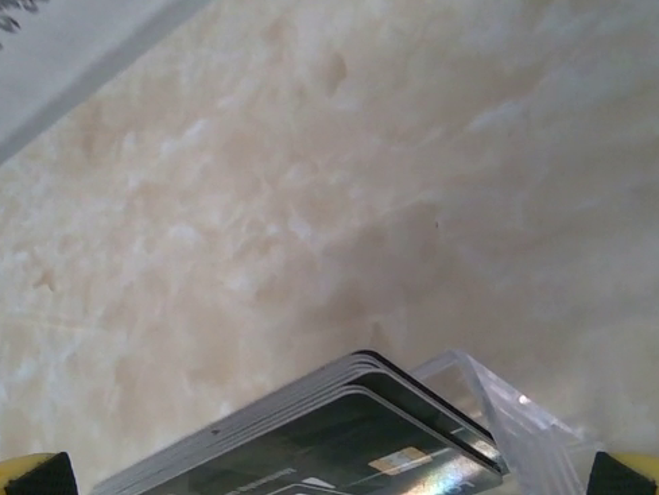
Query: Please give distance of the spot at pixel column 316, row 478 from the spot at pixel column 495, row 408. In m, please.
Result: 0.059 metres
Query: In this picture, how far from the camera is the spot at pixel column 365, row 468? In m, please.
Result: 0.108 metres
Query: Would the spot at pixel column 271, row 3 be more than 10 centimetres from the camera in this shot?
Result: Yes
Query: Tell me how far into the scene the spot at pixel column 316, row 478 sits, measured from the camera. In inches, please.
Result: 4.3 inches
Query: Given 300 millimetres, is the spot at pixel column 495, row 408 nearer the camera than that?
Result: Yes
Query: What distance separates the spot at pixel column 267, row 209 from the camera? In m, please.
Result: 0.223 metres
